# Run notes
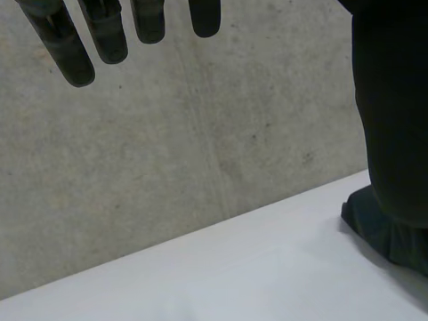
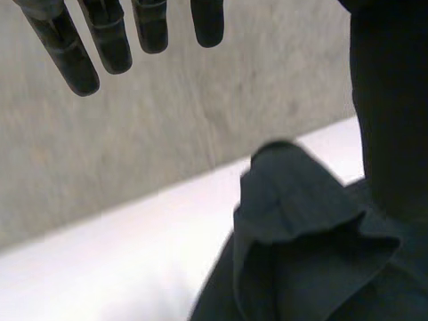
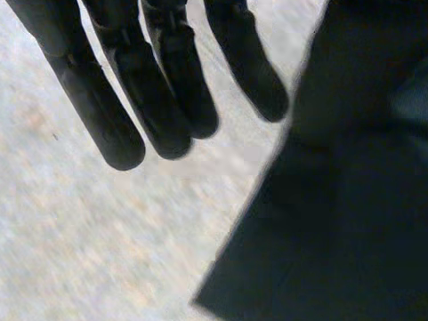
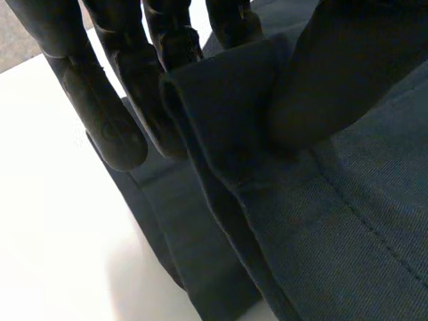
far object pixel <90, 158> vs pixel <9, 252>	pixel <90, 158>
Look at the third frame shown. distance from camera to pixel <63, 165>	46.0 cm
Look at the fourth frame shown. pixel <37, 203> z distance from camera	35.2 cm
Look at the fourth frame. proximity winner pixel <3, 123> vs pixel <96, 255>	pixel <96, 255>
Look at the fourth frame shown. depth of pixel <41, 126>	42.1 cm
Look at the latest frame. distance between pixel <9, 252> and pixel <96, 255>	8.6 cm
